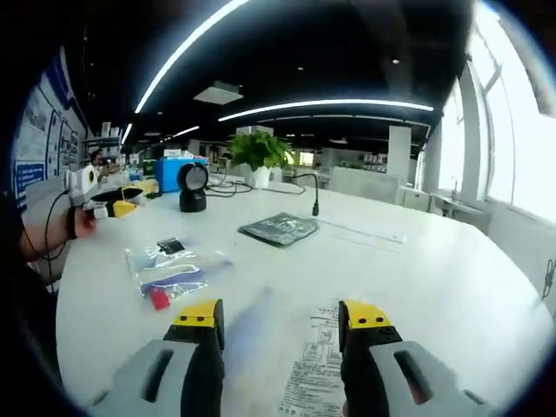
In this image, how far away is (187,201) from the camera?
445 millimetres

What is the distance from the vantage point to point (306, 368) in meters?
0.10

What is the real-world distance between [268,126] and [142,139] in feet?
15.93

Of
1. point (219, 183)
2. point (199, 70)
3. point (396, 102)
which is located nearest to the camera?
point (219, 183)

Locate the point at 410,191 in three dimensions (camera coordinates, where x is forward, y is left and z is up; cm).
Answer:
(233.9, -183.6, 34.8)

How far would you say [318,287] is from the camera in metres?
0.21

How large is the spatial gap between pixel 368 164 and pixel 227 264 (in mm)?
5596

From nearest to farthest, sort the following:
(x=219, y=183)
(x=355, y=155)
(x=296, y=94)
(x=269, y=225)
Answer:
(x=269, y=225) < (x=219, y=183) < (x=296, y=94) < (x=355, y=155)

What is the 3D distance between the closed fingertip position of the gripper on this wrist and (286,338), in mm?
56

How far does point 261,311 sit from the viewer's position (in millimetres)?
167

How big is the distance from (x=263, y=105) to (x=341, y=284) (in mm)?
5042

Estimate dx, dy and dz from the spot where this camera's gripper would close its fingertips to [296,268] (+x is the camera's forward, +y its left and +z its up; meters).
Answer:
(0.128, 0.000, -0.021)

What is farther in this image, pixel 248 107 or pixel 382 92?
pixel 248 107

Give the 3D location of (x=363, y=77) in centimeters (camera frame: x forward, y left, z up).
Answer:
(240.2, -132.3, 243.0)

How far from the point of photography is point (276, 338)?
5.32 inches

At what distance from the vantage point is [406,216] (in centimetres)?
61.4

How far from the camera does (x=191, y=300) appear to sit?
164 mm

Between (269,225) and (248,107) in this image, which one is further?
(248,107)

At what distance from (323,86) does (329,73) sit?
1.723ft

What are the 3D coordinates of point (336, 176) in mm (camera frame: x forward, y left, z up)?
(1162, -311, 247)

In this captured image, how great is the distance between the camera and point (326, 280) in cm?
23.0

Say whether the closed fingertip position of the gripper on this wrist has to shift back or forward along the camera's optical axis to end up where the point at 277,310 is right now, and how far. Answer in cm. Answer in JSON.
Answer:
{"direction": "forward", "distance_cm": 4.3}

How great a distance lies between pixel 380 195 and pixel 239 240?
0.92 meters

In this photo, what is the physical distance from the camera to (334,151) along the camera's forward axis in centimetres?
516.9

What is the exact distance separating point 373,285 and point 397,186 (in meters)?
0.91

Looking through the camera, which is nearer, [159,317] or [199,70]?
[159,317]

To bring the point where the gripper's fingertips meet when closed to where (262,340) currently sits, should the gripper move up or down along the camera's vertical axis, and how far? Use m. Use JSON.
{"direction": "down", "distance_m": 0.054}
